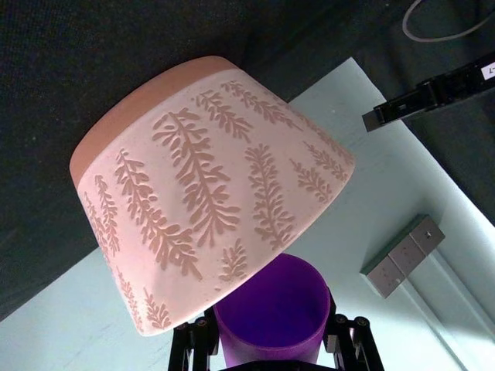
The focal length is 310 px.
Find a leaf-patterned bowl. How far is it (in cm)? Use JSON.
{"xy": [199, 177], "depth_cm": 10.0}
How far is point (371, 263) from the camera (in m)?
0.85
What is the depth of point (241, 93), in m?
0.12
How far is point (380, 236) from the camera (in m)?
0.87
